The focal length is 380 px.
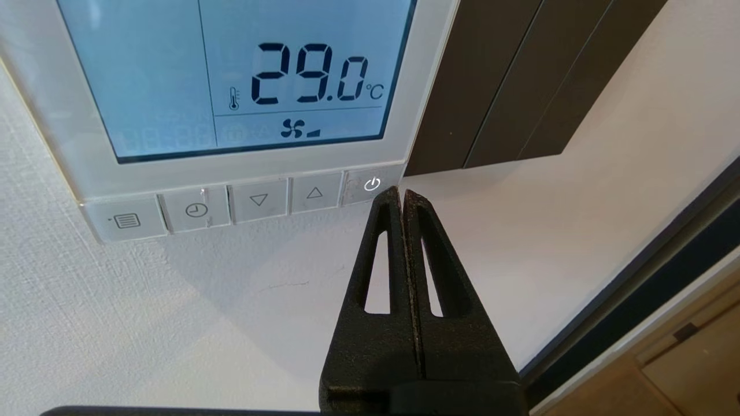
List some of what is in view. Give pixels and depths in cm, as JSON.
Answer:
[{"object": "power button", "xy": [371, 185], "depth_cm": 11.0}]

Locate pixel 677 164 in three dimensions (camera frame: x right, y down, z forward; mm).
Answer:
(205, -33, 249)

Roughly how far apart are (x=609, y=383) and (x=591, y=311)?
137.8cm

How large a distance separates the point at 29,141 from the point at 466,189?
149mm

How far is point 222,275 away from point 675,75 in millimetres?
220

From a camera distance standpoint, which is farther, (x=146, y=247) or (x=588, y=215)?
(x=588, y=215)

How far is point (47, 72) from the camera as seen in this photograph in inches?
2.57

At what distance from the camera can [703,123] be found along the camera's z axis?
0.731ft

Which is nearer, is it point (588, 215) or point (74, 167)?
point (74, 167)

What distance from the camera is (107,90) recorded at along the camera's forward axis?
0.071 meters

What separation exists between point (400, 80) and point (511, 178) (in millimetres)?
103

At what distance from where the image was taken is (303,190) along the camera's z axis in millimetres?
108

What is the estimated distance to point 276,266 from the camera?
15.5cm

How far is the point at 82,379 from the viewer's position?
0.510ft

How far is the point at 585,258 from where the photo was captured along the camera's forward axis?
307 mm

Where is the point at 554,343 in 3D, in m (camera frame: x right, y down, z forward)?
(0.228, 0.163, 0.467)

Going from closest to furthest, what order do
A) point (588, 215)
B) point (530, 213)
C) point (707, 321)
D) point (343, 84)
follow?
point (343, 84) → point (530, 213) → point (588, 215) → point (707, 321)

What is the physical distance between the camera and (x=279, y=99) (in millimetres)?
87
